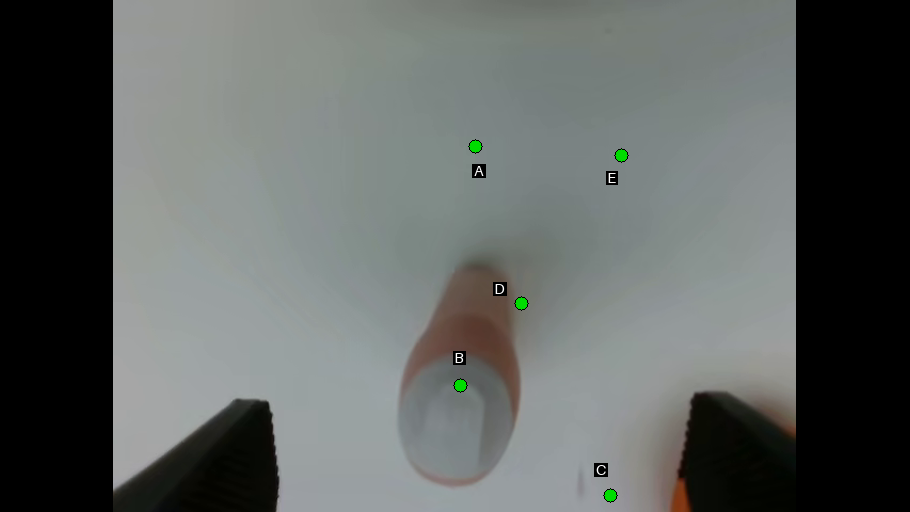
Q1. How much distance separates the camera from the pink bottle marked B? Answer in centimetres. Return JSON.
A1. {"estimate_cm": 16.6}

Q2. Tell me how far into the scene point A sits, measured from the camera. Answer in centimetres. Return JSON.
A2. {"estimate_cm": 26.3}

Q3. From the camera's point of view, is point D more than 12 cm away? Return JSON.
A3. {"estimate": true}

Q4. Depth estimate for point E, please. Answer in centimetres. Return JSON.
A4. {"estimate_cm": 25.8}

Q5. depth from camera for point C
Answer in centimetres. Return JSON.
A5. {"estimate_cm": 27.4}

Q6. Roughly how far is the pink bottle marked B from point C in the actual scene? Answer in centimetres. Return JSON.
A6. {"estimate_cm": 14.2}

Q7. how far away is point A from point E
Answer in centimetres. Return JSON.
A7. {"estimate_cm": 5.8}

